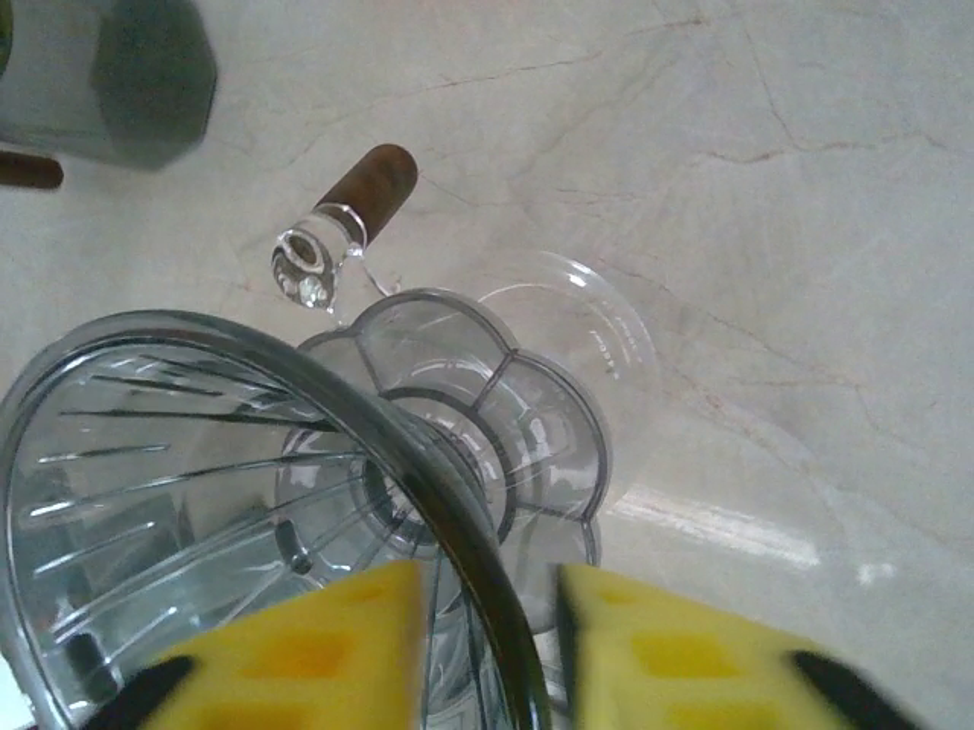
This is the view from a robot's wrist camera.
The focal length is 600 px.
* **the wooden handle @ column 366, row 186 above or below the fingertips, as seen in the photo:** Above.
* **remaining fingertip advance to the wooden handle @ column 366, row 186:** 133 millimeters.
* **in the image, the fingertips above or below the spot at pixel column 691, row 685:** Above.
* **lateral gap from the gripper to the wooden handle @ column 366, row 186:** 39 millimeters left.
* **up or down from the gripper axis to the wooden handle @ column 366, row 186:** Up.
